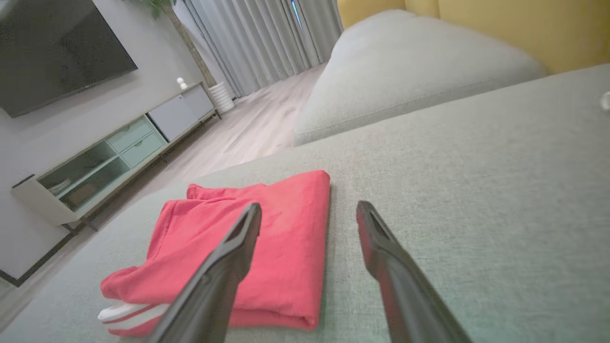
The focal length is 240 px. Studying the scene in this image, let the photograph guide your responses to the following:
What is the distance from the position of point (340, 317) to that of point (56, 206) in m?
2.234

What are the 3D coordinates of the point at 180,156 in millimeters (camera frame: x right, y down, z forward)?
(-1263, -343, 2363)

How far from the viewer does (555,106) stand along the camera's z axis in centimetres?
23.0

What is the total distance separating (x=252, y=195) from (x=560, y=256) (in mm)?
247

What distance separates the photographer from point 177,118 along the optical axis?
241.5cm

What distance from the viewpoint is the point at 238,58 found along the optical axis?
356.5cm

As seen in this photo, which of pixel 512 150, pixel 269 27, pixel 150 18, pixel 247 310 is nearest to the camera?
pixel 247 310

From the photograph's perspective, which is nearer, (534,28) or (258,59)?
(534,28)

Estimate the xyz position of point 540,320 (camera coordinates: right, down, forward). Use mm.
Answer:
(121, 67, 113)

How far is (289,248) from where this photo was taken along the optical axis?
174 millimetres

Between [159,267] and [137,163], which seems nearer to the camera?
[159,267]

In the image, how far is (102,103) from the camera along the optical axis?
2071mm

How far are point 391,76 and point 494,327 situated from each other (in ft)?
1.849

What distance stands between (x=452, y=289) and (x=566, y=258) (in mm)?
66

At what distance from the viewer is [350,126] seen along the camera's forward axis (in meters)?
0.536

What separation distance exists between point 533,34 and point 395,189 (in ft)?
1.840

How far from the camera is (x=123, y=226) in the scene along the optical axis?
0.453 metres

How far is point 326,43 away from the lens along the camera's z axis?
3205 mm

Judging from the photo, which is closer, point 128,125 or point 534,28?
point 534,28

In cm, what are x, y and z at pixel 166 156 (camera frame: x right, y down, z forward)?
(-154.5, -38.3, 259.6)

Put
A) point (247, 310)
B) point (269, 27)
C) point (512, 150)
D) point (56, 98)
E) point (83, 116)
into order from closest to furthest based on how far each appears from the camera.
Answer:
point (247, 310)
point (512, 150)
point (56, 98)
point (83, 116)
point (269, 27)

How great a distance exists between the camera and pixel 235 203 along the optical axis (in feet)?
0.791

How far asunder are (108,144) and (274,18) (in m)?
2.641
